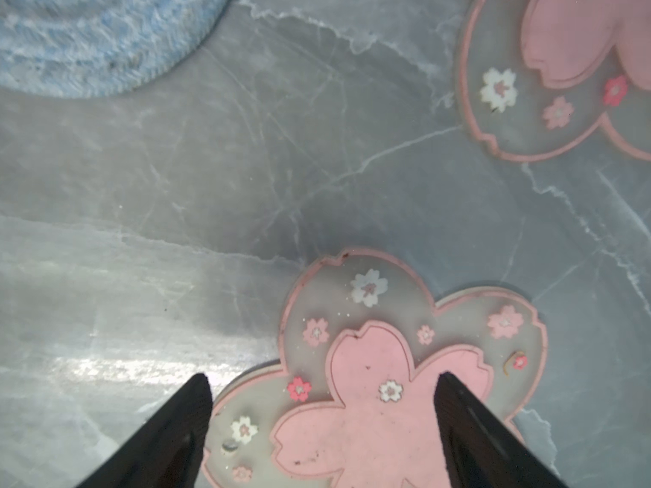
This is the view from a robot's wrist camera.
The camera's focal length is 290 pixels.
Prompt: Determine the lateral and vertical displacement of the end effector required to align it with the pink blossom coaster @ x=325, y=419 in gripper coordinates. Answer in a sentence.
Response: It's 2 millimetres right and 39 millimetres down.

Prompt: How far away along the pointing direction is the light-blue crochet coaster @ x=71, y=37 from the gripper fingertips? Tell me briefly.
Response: 39 millimetres along the approach axis.

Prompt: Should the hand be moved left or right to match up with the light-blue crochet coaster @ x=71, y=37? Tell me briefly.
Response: Confirmed: left.

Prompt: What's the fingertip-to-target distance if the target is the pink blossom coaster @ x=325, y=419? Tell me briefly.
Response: Approximately 42 millimetres.

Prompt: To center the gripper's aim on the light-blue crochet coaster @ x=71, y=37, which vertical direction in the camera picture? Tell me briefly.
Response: Needs to go up.

